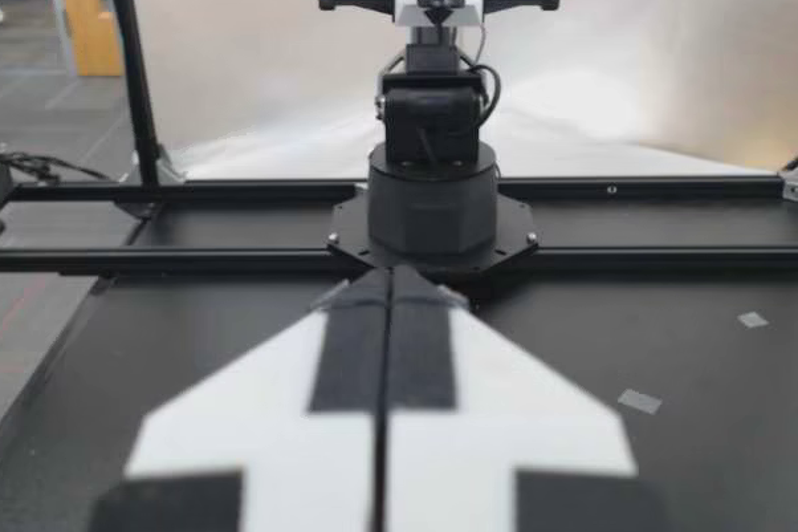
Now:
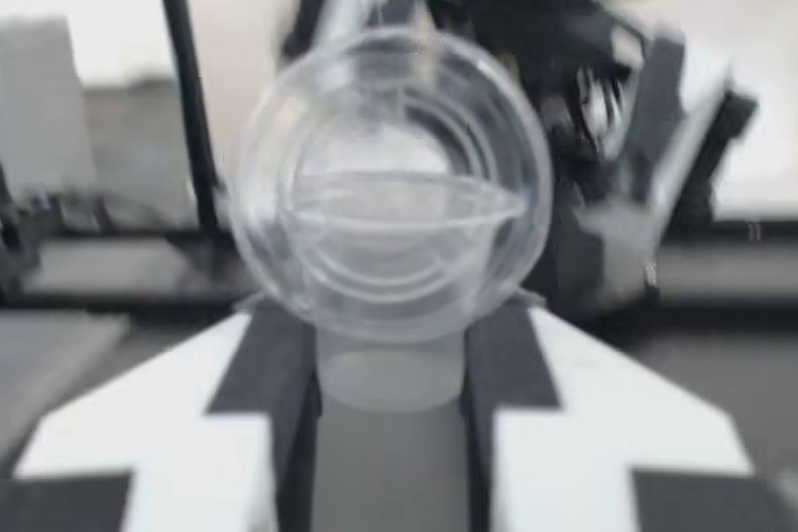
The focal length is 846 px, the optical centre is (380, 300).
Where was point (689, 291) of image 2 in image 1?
[560, 246]
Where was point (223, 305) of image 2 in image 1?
[181, 264]
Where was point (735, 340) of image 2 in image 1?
[593, 286]
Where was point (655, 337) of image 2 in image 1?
[534, 285]
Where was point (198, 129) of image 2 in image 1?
[140, 101]
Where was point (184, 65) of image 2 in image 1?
[128, 46]
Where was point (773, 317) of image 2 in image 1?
[621, 266]
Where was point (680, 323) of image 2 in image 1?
[553, 272]
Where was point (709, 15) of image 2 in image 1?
[578, 4]
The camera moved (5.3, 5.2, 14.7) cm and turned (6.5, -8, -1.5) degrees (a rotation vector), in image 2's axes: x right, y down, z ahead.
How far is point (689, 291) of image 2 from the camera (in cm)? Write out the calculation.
Same point in image 1: (560, 246)
Lens distortion: small
With the camera's turn undone = (560, 246) rotated by (-6.5, 8, 1.5) degrees = (688, 349)
Disparity in y = 349 - 291 = 58 px
Pixels from centre = 349 - 300 = 49 px
Depth = (focal length * move down - pixels from centre * move ahead) / disparity = (846 * 5.2 - 49 * 14.7) / 58 = (4399.2 - 720.3) / 58 = 3678.9 / 58 = 63.4 cm
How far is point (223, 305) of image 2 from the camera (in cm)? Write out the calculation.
Same point in image 1: (181, 264)
Lens distortion: small
With the camera's turn undone = (181, 264) rotated by (-6.5, 8, 1.5) degrees = (302, 356)
Disparity in x = 302 - 223 = 79 px
Pixels from centre = 302 - 380 = -78 px
Depth = (focal length * move right - pixels from centre * move ahead) / disparity = (846 * 5.3 - (-78) * 14.7) / 79 = (4483.8 - (-1146.6)) / 79 = 5630.4 / 79 = 71.3 cm
